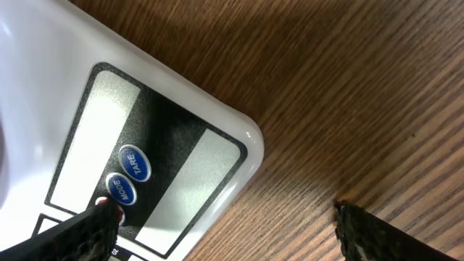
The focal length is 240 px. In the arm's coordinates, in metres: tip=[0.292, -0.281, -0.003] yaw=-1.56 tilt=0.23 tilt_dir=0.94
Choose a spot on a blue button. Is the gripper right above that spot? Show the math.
Blue button: pixel (134, 162)
Where the gripper would land: (234, 199)
Offset right in the image ≈ -0.034 m
Offset up in the image ≈ 0.024 m
Image right, in the arm's axes = (cos(yaw), sin(yaw)) = (cos(-1.56), sin(-1.56)) = (0.011, -1.000)
Image up, in the arm's axes = (-sin(yaw), cos(yaw)) = (1.000, 0.011)
Move = offset right × image right + offset up × image up = -0.034 × (0.011, -1.000) + 0.024 × (1.000, 0.011) = (0.024, 0.034) m
Target = tip + move = (0.292, -0.281) + (0.024, 0.034) = (0.316, -0.247) m
Distance to move = √(0.024² + 0.034²) = 0.042 m
Lined up (within 0.02 m)? 0.042 ≥ 0.02, so no
